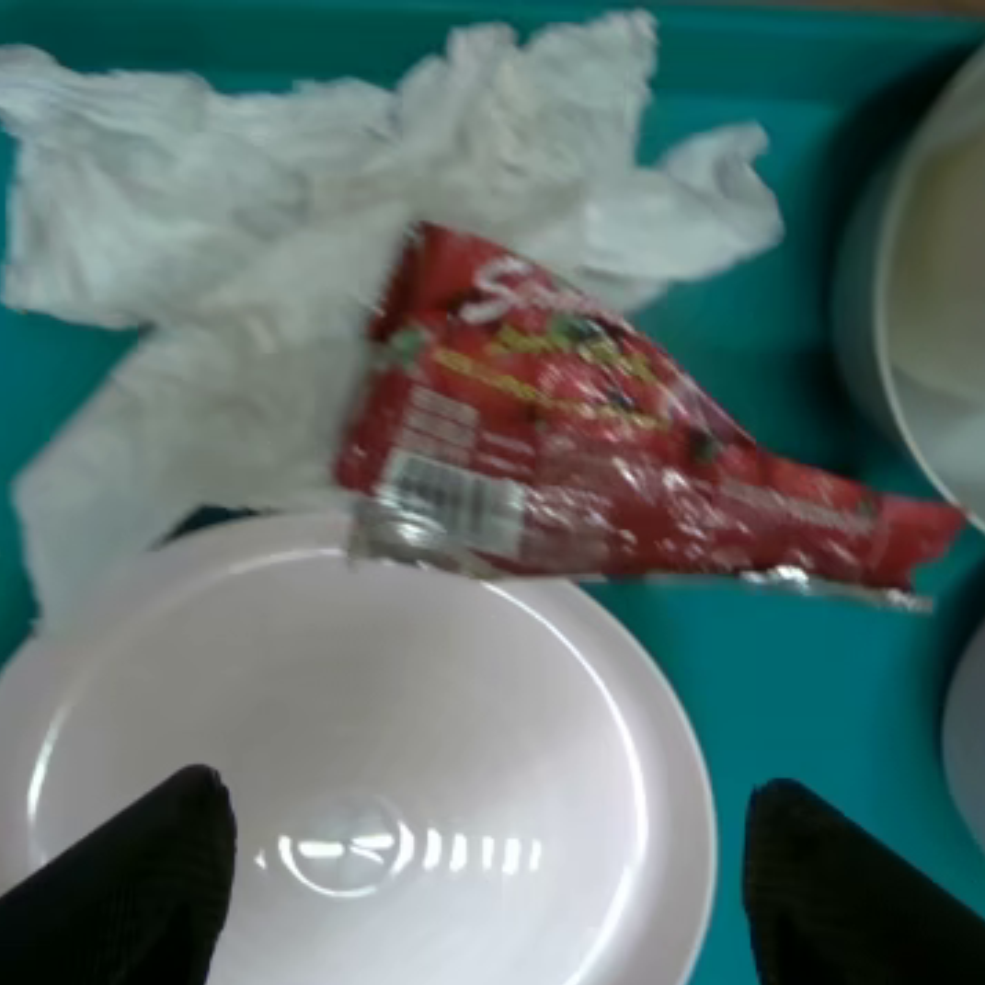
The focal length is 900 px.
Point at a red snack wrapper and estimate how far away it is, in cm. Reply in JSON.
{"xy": [542, 456], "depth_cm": 19.8}
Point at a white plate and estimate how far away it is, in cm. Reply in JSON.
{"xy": [431, 718], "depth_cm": 22.7}
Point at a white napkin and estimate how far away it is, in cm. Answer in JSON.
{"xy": [211, 208], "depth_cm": 19.3}
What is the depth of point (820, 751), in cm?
24.5
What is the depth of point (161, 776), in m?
0.223
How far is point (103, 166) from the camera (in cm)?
18.7
